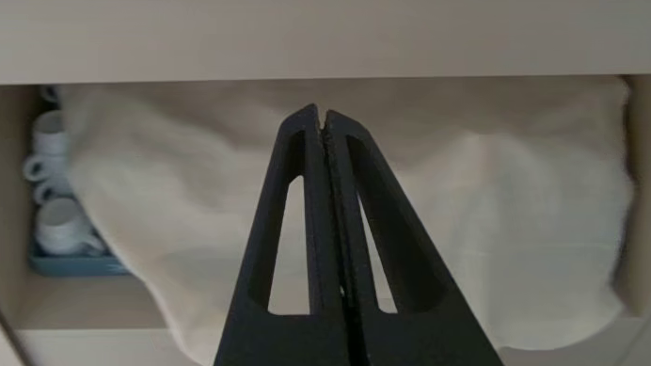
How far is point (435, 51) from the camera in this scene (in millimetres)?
489

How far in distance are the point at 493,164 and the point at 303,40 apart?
349mm

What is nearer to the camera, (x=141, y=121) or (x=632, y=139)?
(x=141, y=121)

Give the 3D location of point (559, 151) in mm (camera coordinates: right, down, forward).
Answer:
(278, -40, 762)

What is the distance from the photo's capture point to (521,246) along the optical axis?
78.7 cm

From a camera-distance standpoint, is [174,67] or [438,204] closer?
[174,67]

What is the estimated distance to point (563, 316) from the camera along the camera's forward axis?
81.1 cm

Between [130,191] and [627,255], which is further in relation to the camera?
[627,255]

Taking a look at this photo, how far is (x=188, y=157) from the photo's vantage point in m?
0.739

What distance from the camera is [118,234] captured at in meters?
0.736

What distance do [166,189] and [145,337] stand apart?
0.654ft

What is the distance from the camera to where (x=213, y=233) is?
2.484 feet

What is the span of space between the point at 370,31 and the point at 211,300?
0.442 metres

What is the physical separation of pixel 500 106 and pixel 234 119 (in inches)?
12.76

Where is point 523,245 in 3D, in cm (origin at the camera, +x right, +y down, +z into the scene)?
(24.2, 7.5, 78.8)

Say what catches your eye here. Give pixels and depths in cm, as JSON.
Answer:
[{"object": "white cloth", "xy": [469, 211], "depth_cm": 75.0}]

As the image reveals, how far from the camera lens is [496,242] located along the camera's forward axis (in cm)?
77.0

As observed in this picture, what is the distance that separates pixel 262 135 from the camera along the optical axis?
0.731m
